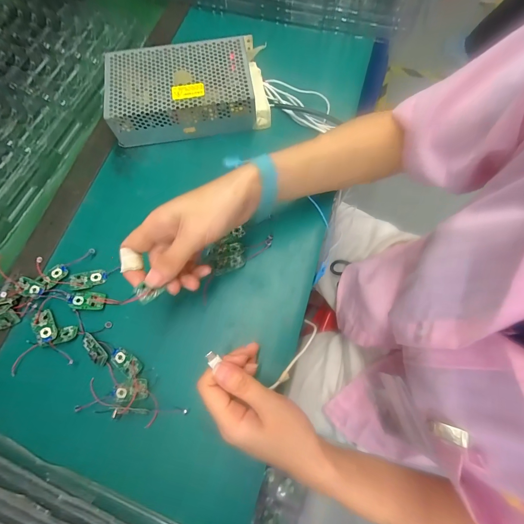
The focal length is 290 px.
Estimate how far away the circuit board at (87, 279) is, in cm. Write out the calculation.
Opposite edges: (67, 284), (107, 276)
Physical size ≈ 4.6 cm
Size in pixels = √((107 - 67)² + (284 - 276)²) = 41 px
Distance from the camera = focal length × physical size / size in pixels = 290 × 4.6 / 41 = 32.5 cm
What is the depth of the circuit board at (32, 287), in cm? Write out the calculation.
Opposite edges: (16, 281), (42, 293)
Physical size ≈ 3.3 cm
Size in pixels = √((42 - 16)² + (293 - 281)²) = 29 px
Distance from the camera = focal length × physical size / size in pixels = 290 × 3.3 / 29 = 33.0 cm
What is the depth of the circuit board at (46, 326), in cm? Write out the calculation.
Opposite edges: (38, 311), (51, 343)
Physical size ≈ 3.7 cm
Size in pixels = √((51 - 38)² + (343 - 311)²) = 35 px
Distance from the camera = focal length × physical size / size in pixels = 290 × 3.7 / 35 = 30.7 cm
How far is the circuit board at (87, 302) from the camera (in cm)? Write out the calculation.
Opposite edges: (67, 300), (105, 301)
Physical size ≈ 4.2 cm
Size in pixels = √((105 - 67)² + (301 - 300)²) = 38 px
Distance from the camera = focal length × physical size / size in pixels = 290 × 4.2 / 38 = 32.1 cm
